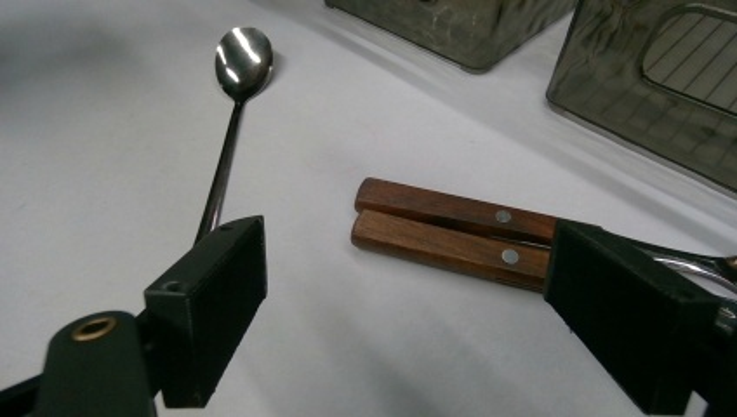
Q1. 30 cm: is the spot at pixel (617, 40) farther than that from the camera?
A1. No.

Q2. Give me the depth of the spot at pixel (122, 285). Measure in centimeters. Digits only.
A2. 15.7

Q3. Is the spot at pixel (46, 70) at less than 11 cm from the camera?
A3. No.

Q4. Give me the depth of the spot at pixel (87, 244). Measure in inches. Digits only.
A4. 6.8

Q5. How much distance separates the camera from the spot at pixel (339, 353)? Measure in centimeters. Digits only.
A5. 13.2

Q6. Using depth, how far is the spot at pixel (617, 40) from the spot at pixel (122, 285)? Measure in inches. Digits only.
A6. 9.0

